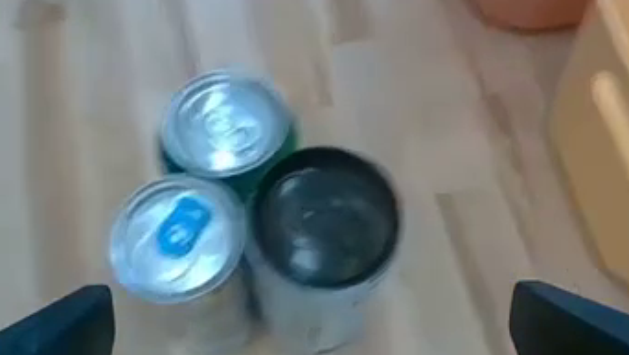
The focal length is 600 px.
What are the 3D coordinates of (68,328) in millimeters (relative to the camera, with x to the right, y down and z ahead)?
(-35, 22, 83)

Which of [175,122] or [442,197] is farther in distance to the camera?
[442,197]

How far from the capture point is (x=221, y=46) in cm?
43.1

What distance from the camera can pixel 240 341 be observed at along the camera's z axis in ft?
1.045

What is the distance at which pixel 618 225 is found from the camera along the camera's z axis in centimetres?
32.9

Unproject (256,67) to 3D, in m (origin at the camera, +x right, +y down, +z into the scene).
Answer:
(-0.041, -0.077, 0.425)

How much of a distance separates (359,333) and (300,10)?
24.0cm

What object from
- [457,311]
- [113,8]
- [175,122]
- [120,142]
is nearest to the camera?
[175,122]

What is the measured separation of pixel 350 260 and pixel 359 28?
0.275 metres

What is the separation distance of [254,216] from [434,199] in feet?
0.651

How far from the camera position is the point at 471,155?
1.305 ft

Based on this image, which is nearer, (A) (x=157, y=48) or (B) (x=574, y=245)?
(B) (x=574, y=245)

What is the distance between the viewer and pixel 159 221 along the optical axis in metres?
0.230

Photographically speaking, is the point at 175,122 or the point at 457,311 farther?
the point at 457,311

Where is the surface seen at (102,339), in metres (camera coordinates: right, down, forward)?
(-0.036, 0.027, 0.096)

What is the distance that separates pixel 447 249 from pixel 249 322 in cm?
13.4

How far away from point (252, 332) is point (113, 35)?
0.241m

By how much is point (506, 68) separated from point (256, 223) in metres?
0.284

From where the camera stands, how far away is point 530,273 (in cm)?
36.3

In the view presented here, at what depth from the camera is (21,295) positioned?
34.4 cm

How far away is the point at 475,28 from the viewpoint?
1.457ft

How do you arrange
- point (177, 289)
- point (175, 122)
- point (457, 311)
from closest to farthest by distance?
point (177, 289) → point (175, 122) → point (457, 311)

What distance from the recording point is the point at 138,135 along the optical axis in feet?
1.302
